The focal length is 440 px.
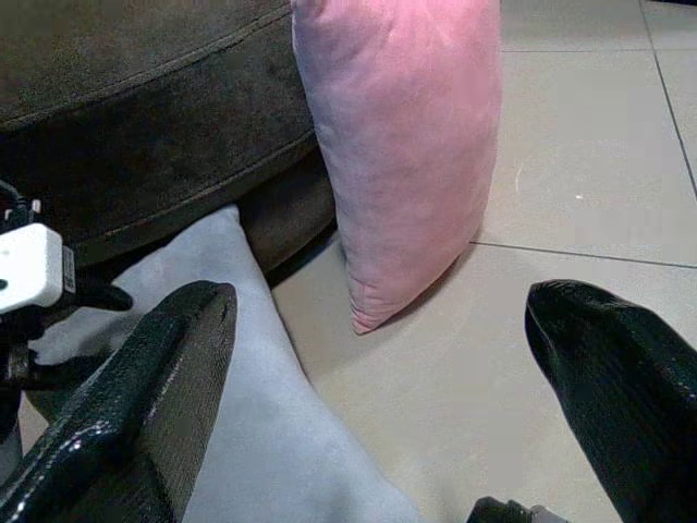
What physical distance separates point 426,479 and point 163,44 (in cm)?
47.2

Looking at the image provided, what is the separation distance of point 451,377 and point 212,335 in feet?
1.576

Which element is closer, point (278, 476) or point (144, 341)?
point (144, 341)

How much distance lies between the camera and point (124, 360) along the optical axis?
66mm

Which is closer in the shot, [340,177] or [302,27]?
[302,27]

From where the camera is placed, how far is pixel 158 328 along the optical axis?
7.3cm

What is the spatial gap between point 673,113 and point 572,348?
0.883 meters

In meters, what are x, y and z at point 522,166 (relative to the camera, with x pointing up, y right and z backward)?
(0.149, 0.285, -0.727)

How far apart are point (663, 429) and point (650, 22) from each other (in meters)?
1.162

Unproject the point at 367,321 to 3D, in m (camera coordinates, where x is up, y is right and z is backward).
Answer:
(-0.081, 0.024, -0.558)

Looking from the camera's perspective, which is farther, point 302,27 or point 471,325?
point 471,325

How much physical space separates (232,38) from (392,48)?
0.134 metres

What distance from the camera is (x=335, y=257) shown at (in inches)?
25.88

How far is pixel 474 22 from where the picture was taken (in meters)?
0.405

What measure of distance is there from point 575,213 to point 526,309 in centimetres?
62.9

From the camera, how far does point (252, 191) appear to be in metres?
0.490

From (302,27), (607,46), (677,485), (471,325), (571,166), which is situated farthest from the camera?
(607,46)

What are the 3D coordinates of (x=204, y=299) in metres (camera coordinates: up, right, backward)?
(-0.008, -0.028, -0.086)

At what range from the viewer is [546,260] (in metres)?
0.608

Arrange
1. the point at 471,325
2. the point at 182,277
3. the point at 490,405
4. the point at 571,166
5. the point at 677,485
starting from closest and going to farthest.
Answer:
the point at 677,485 < the point at 182,277 < the point at 490,405 < the point at 471,325 < the point at 571,166

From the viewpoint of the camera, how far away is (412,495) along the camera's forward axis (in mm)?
456

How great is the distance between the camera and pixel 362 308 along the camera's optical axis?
547mm

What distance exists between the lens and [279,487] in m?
0.338
